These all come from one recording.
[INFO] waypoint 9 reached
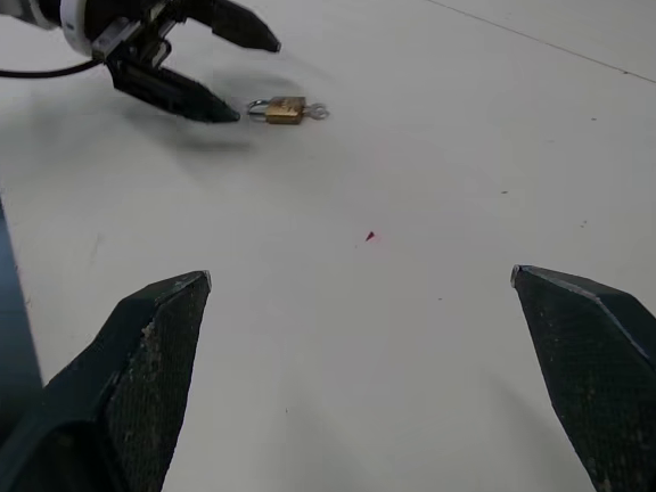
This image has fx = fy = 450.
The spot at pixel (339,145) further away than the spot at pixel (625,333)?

Yes.

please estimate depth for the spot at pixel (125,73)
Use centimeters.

25.8 cm.

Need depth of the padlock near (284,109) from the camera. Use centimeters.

29.2 cm.

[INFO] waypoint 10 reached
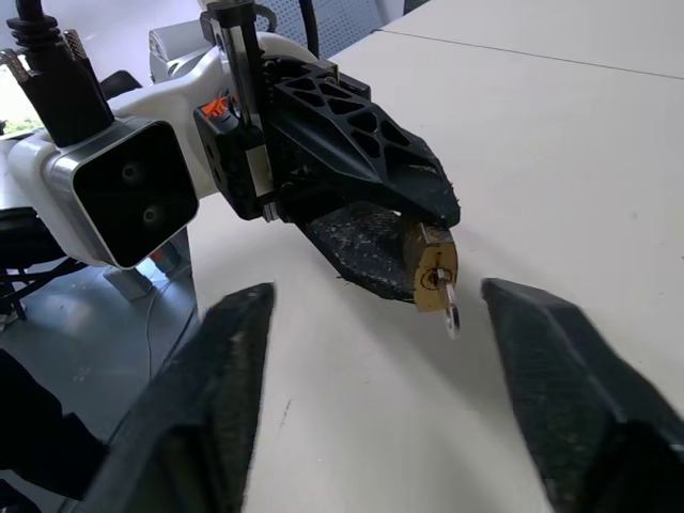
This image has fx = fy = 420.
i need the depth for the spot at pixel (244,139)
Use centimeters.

13.4 cm.

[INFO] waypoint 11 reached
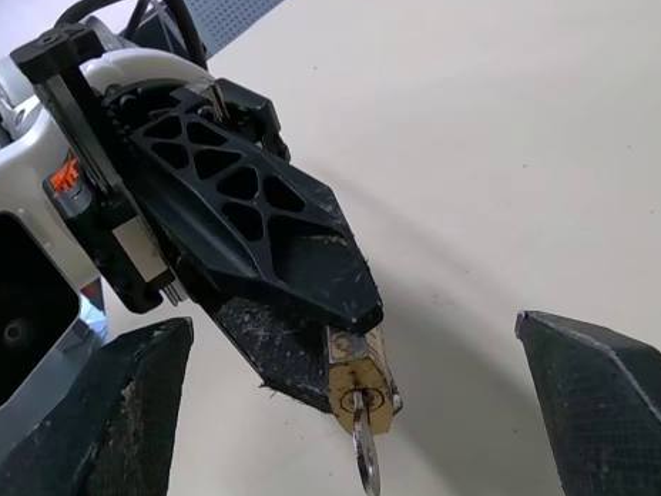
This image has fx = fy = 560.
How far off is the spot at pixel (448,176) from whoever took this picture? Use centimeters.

28.9 cm.

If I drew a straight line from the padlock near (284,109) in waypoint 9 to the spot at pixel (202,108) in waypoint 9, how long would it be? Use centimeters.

5.3 cm.

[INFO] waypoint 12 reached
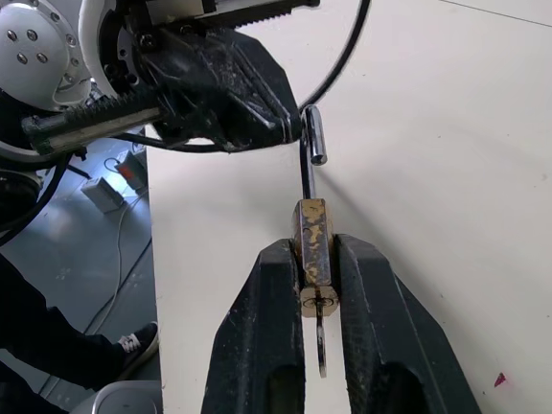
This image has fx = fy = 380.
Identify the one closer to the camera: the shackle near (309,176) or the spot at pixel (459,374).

The spot at pixel (459,374).

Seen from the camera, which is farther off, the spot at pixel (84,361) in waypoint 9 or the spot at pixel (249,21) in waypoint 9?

The spot at pixel (249,21) in waypoint 9.

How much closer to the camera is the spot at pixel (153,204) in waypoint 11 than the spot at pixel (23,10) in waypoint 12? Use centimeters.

6.9 cm.

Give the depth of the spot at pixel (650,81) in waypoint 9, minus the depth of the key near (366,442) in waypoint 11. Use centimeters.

18.9 cm.

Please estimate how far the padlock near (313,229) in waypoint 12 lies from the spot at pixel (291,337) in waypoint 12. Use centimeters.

3.5 cm.

